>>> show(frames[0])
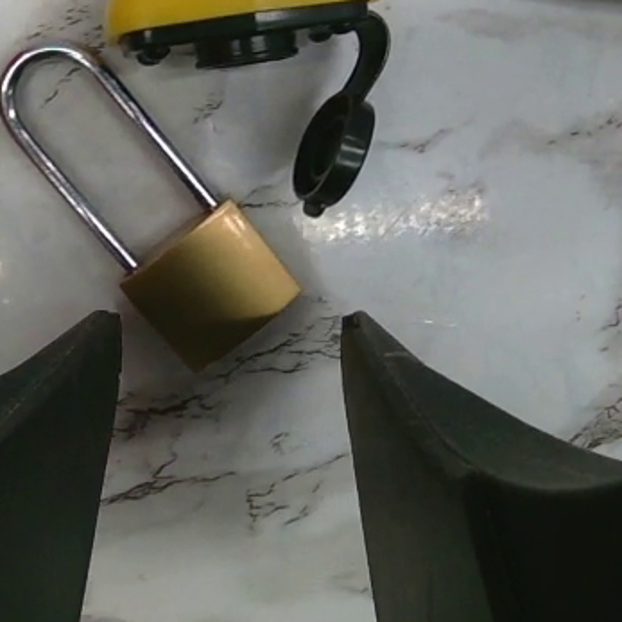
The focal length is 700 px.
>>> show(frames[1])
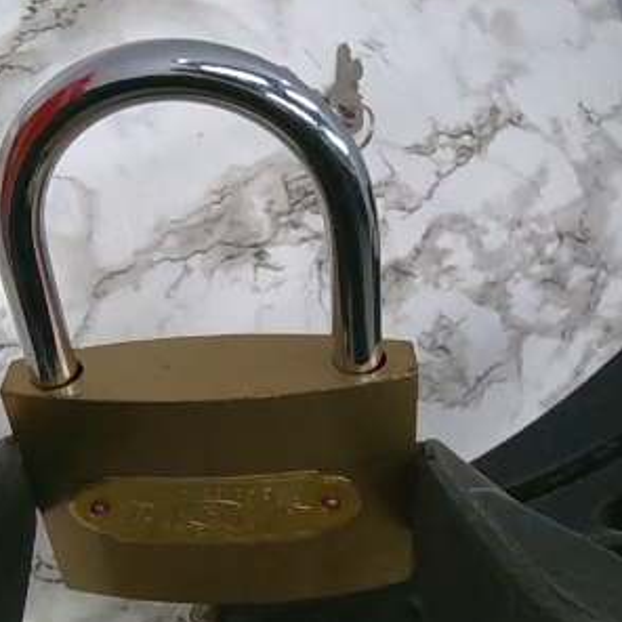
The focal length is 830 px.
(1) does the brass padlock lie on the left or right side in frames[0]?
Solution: left
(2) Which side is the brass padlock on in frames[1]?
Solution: left
